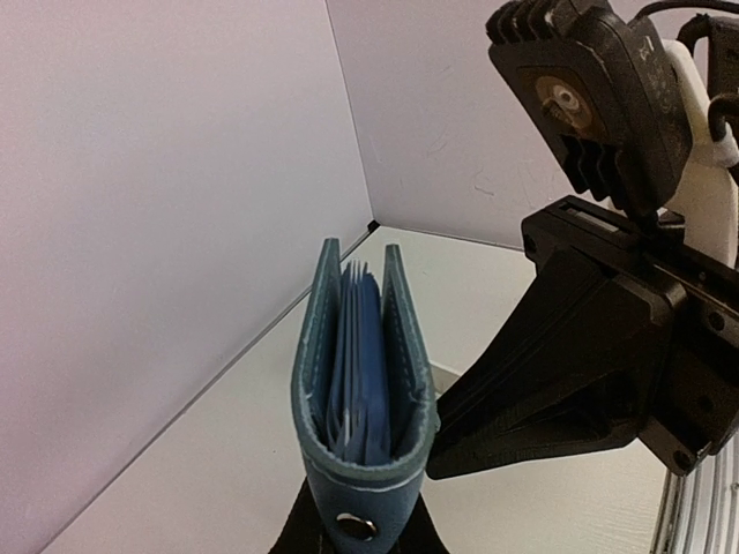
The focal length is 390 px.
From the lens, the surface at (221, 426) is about 0.573 meters away.
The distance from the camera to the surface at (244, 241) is 0.696 meters.
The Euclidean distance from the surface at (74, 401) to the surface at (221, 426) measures 0.239 meters.
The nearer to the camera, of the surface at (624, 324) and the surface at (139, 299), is the surface at (624, 324).
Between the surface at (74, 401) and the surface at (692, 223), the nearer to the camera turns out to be the surface at (692, 223).
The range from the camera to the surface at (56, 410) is 0.437 meters.
